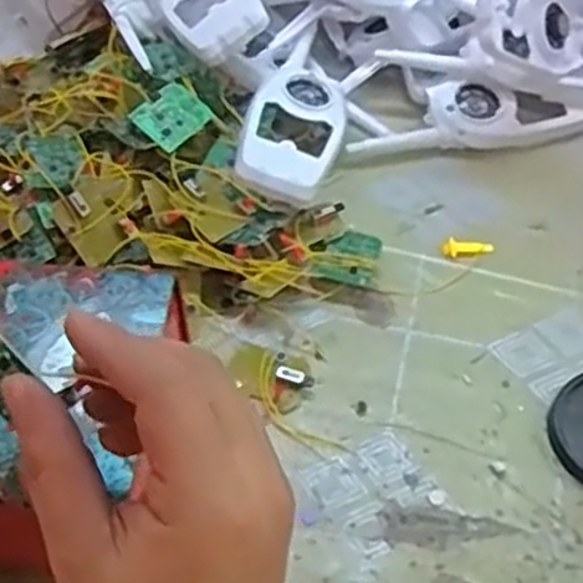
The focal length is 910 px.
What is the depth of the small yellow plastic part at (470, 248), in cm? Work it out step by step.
Edge pixels: (441, 244), (492, 253)
Real span ≈ 3.0 cm
Apparent span = √((492 − 441)² + (253 − 244)²) = 52 px
Distance = focal length × real span ÷ apparent span = 910 × 3.0 ÷ 52 = 52.5 cm
